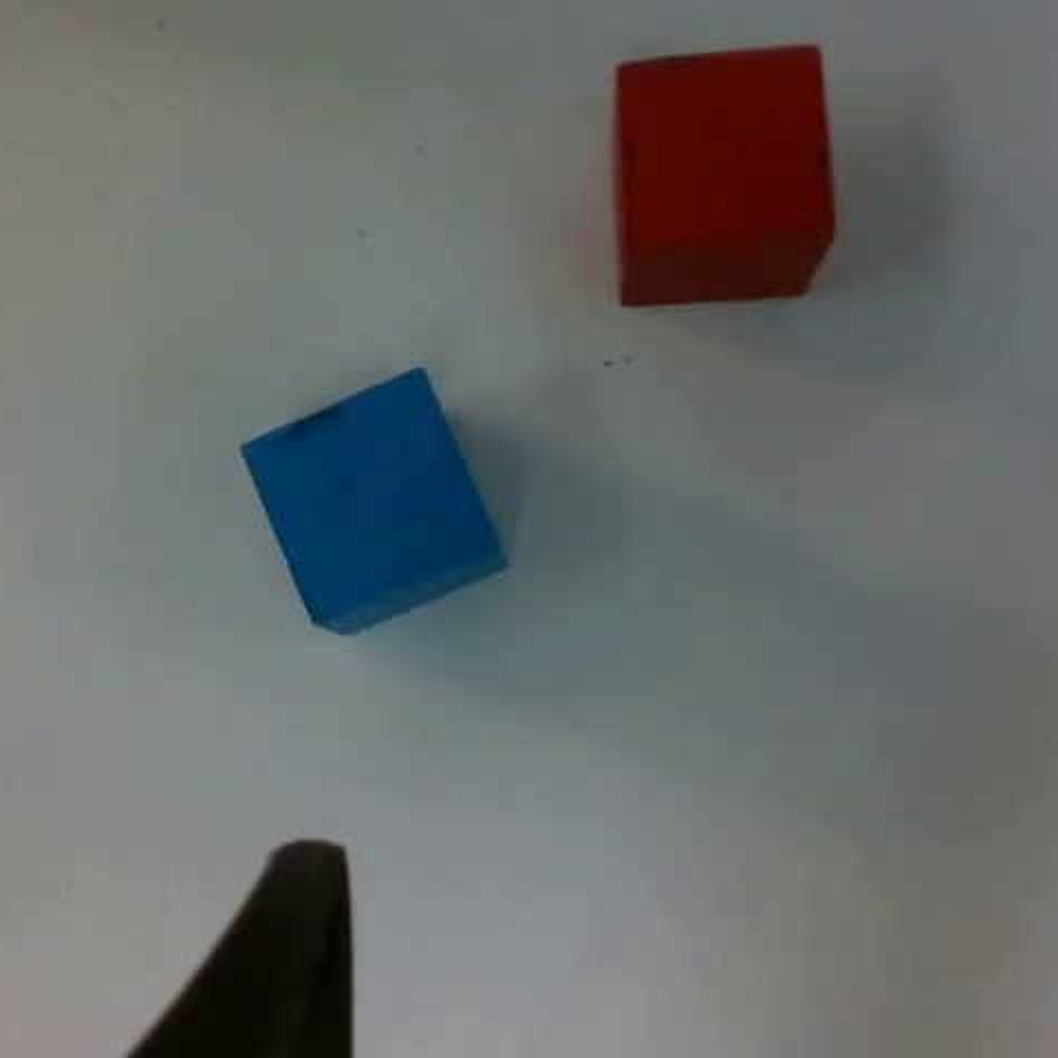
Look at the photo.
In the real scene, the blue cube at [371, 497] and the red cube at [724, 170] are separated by 0.12 m, point to point.
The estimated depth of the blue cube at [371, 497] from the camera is 0.33 m.
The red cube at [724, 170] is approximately 0.05 m in width.
